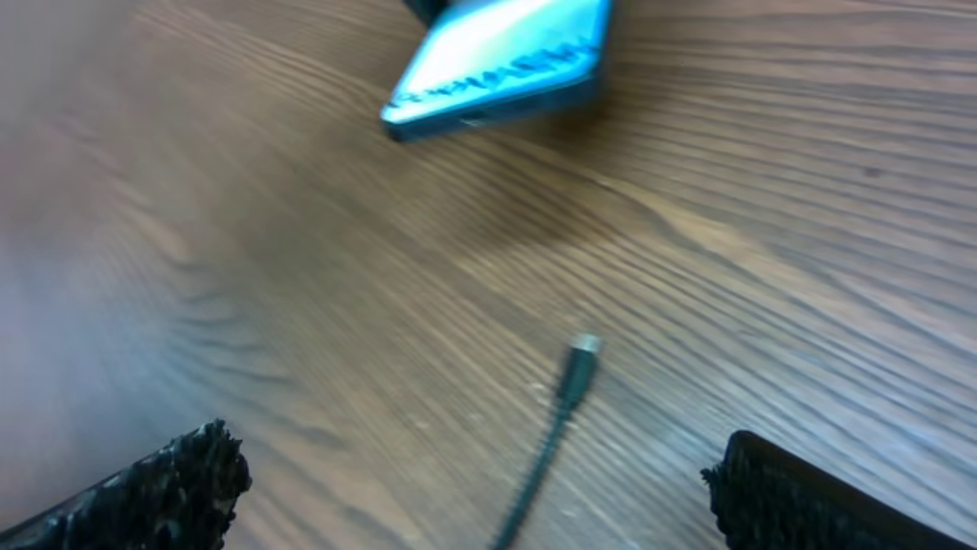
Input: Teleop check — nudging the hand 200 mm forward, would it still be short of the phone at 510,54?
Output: nope
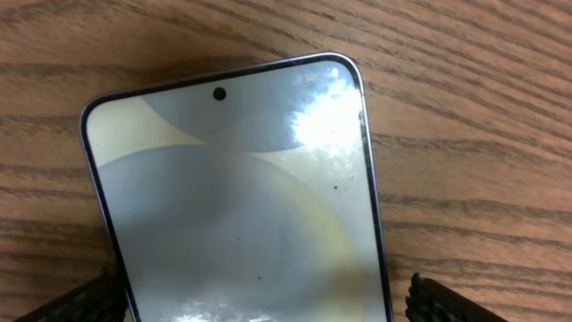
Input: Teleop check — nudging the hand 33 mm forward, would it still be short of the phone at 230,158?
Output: nope
